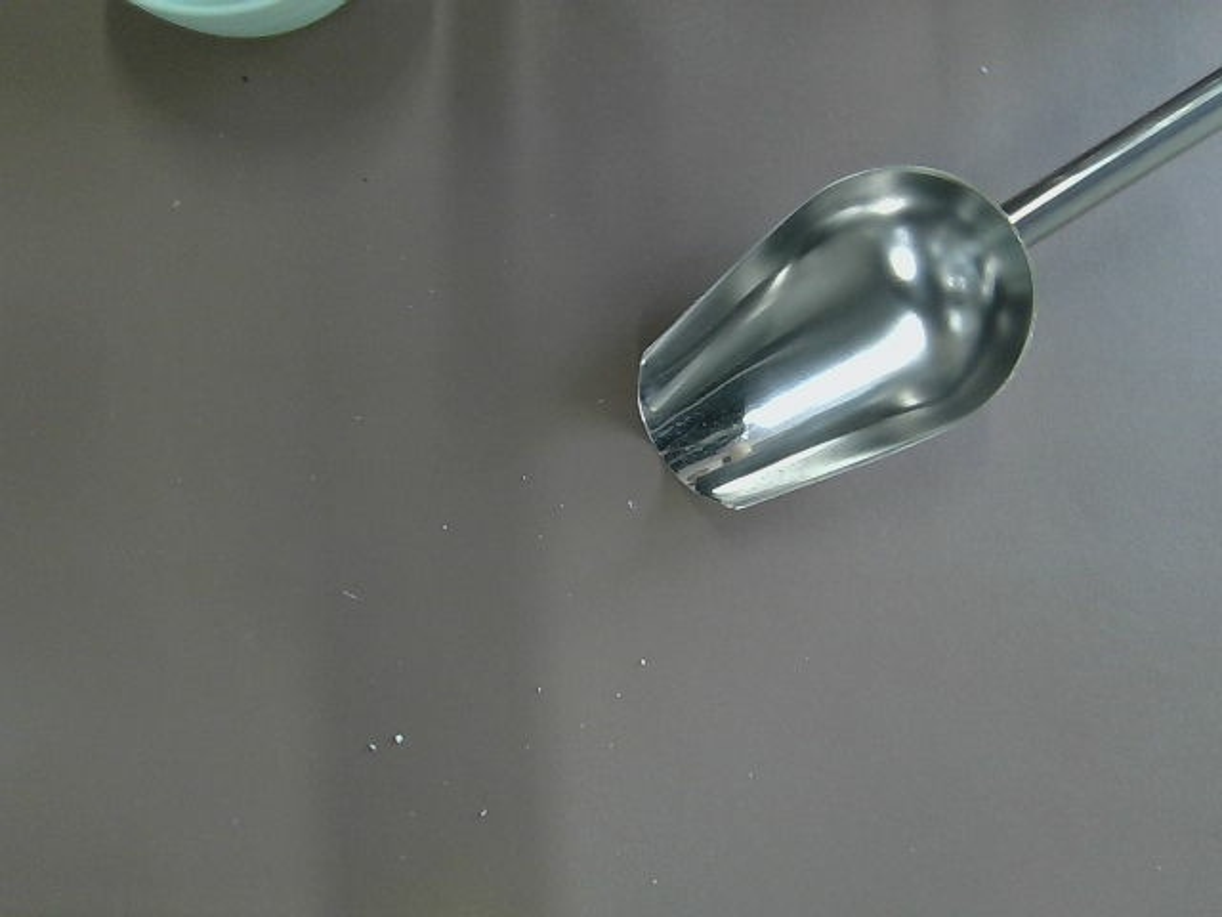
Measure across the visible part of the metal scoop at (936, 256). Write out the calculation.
True span ~ 8.5 cm
Opposite edges: (879, 171), (1012, 369)
Span in pixels = sqrt((1012 - 879)**2 + (369 - 171)**2) = 239 px
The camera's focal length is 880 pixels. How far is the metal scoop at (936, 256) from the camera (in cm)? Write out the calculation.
Depth = focal length * true span / span in pixels = 880 * 8.5 / 239 = 31.3 cm
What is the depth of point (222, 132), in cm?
36.2
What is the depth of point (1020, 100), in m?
0.354
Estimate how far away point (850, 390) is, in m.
0.329
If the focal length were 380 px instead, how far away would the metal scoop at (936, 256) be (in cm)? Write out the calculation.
Depth = focal length * true span / span in pixels = 380 * 8.5 / 239 = 13.5 cm
